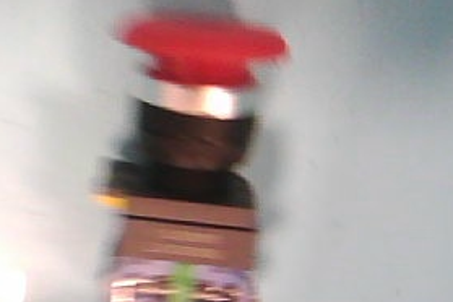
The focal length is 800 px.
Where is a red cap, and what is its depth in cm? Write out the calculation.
Pixel: (202, 51)
Edges: (129, 45), (285, 56)
Span in the image = sqrt((285 - 129)**2 + (56 - 45)**2) = 156 px
True span ~ 3.5 cm
Depth = focal length * true span / span in the image = 800 * 3.5 / 156 = 17.9 cm
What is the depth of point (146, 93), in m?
0.189
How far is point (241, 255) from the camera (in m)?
0.189
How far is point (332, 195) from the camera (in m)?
0.222
